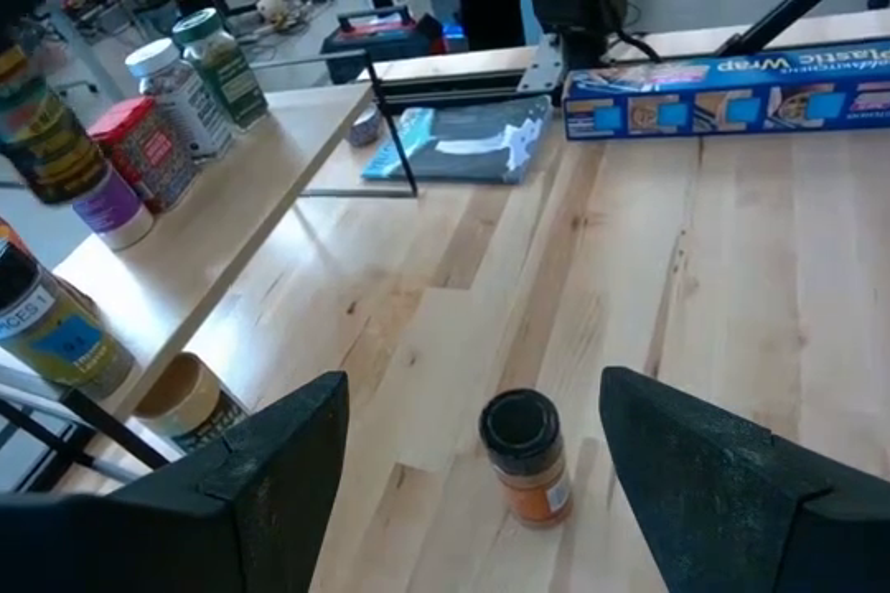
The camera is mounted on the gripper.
Estimate the sideways and vertical offset of the black lid located at (526, 457) from the gripper's line of sight. Report lengths in centimetres. Use a full sentence. Answer "unknown" if you can't see it.

The gripper is lined up with the black lid located at (526, 457) once it moves 5 centimeters right and 12 centimeters down.

